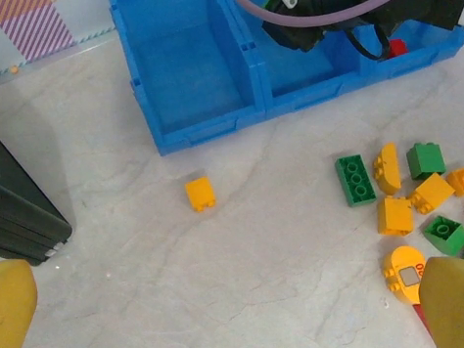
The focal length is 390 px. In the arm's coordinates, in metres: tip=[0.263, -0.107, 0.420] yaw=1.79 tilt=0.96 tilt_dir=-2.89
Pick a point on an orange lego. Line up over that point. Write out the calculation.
Orange lego: pixel (200, 191)
Where the gripper would land: (241, 332)
Offset right in the image ≈ -0.049 m
Offset up in the image ≈ 0.163 m
Image right, in the arm's axes = (cos(yaw), sin(yaw)) = (cos(1.79), sin(1.79)) = (-0.217, 0.976)
Image up, in the arm's axes = (-sin(yaw), cos(yaw)) = (-0.976, -0.217)
Move = offset right × image right + offset up × image up = -0.049 × (-0.217, 0.976) + 0.163 × (-0.976, -0.217) = (-0.148, -0.083) m
New position = tip + move = (0.263, -0.107) + (-0.148, -0.083) = (0.115, -0.190) m
Distance to move = √((-0.148)² + (-0.083)²) = 0.170 m
Lined up before the move (within 0.02 m)? 0.170 ≥ 0.02, so no
